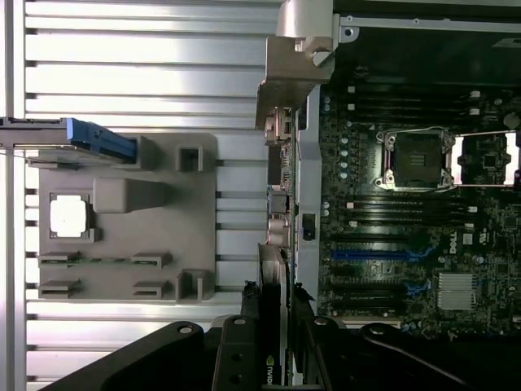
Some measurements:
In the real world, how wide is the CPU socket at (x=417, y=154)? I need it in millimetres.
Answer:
I'd estimate 82 millimeters.
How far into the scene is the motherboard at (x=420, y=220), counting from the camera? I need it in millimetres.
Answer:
I'd say 390 millimeters.
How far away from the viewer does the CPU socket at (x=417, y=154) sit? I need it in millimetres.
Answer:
About 387 millimeters from the camera.
